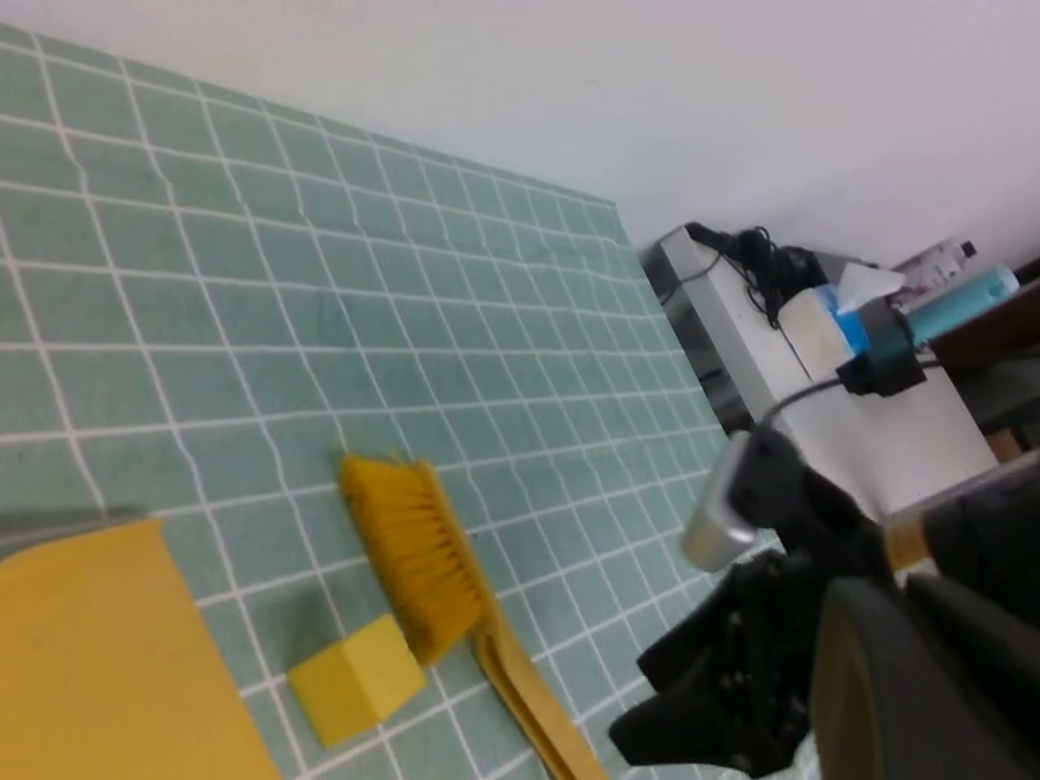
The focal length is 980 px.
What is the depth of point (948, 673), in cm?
8.7
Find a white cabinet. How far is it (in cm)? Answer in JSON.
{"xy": [886, 444], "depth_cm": 133.8}
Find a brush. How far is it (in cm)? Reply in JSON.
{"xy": [407, 546], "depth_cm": 48.1}
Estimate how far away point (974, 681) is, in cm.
8.6
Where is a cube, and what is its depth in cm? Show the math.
Pixel: (358, 680)
Opposite edges: (306, 711), (410, 653)
Span in pixels = √((410 − 306)² + (711 − 653)²) = 119 px
Real span ≈ 4.7 cm
Depth = focal length × real span / span in pixels = 980 × 4.7 / 119 = 38.7 cm
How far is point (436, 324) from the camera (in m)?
0.628
